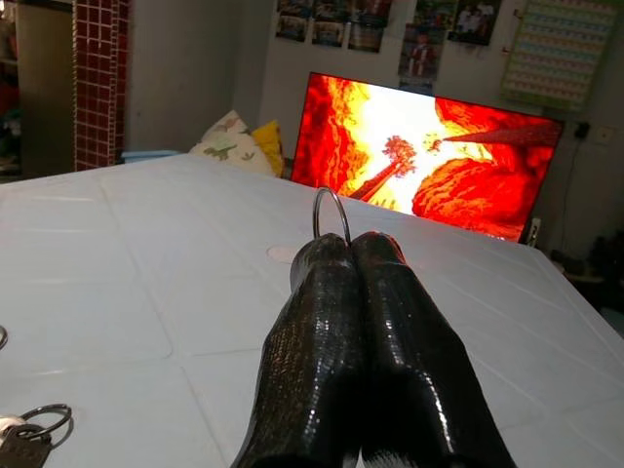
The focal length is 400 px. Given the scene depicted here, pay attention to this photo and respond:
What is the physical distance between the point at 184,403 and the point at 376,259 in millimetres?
192

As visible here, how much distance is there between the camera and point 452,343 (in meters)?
0.063

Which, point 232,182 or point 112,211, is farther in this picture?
point 232,182

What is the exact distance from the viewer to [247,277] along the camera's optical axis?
15.08 inches

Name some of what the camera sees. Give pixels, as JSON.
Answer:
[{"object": "bright screen", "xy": [430, 156]}, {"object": "thin metal ring", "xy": [332, 212]}]

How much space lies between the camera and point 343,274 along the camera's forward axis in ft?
0.243

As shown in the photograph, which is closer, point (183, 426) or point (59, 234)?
point (183, 426)

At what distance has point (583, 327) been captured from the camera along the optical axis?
0.438m

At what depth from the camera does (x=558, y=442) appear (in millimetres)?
257

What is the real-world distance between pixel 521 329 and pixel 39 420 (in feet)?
1.324

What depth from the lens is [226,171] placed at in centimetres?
79.5

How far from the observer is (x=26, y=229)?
0.389 meters

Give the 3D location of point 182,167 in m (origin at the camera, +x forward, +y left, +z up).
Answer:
(0.771, 0.256, 0.125)

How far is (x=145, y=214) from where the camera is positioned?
49.0 centimetres

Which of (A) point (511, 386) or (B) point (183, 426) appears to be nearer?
(B) point (183, 426)

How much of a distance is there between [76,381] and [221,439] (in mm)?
92

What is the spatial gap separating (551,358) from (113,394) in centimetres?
35.6

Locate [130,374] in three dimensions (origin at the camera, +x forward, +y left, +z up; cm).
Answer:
(23.7, 11.1, -8.7)
